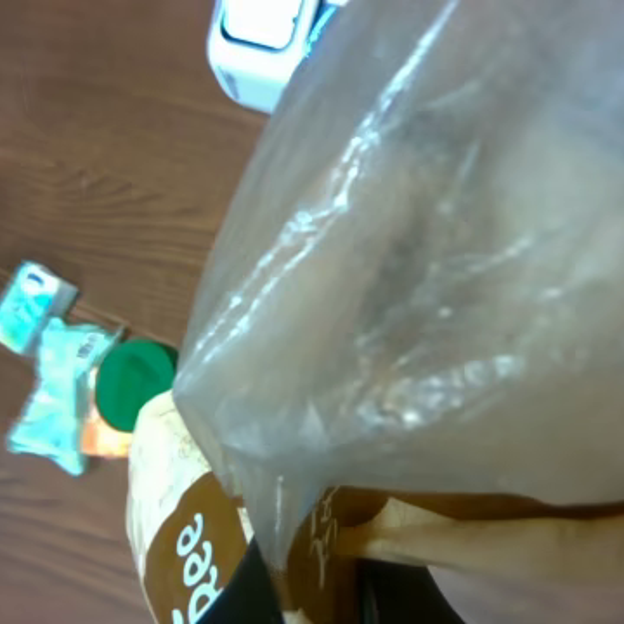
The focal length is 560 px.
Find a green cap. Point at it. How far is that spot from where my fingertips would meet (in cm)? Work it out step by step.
Where the fingertips would meet: pixel (347, 515), depth: about 9.5 cm
Green cap: pixel (136, 375), depth: about 39.1 cm
Ahead = object depth - fingertip depth = 39.1 - 9.5 = 29.6 cm
Right of the fingertips: about -14.8 cm
Down from the fingertips: about 1.1 cm
Distance = sqrt(ahead^2 + right^2 + down^2) = sqrt(29.6^2 + (-14.8)^2 + 1.1^2) = 33.1 cm
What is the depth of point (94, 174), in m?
0.55
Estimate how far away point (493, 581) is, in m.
0.36
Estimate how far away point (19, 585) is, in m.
0.47
